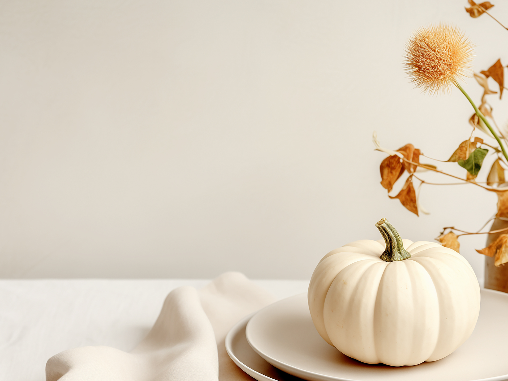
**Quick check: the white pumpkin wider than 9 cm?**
Yes

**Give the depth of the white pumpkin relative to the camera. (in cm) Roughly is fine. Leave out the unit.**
50

